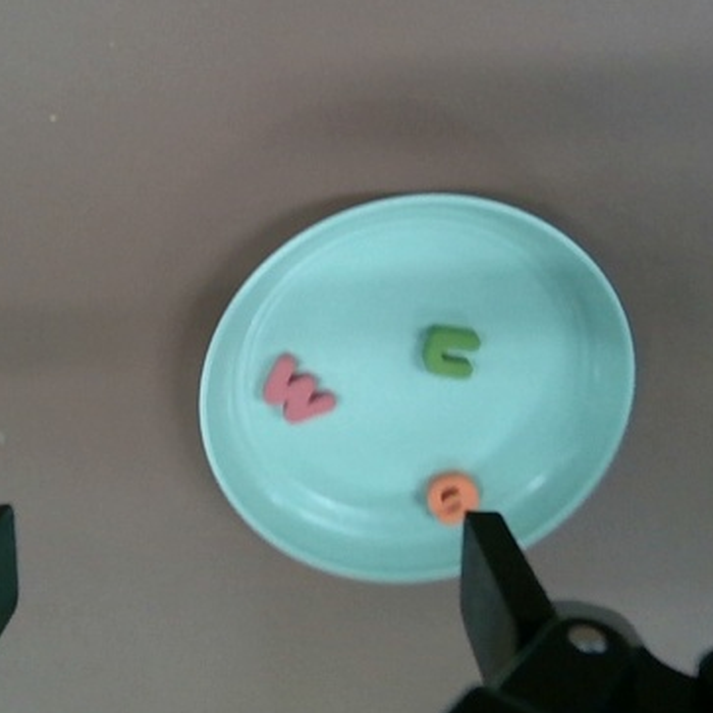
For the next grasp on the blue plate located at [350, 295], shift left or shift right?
right
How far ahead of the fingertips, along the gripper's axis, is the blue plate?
18.8cm
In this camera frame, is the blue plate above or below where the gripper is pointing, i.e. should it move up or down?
up
